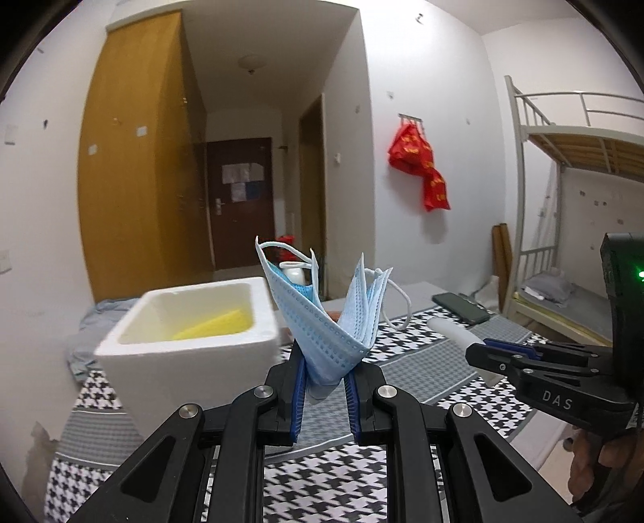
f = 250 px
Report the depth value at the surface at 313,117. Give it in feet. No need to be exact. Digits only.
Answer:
7
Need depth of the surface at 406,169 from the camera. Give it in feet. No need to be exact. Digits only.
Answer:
5
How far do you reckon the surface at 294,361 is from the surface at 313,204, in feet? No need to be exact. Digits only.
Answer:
9
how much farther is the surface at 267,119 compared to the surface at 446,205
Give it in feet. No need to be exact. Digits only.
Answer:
6
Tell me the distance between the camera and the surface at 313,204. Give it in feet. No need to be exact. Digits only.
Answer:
9
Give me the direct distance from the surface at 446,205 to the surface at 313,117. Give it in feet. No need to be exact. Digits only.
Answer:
5
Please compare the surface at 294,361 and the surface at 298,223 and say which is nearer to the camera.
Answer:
surface at 294,361
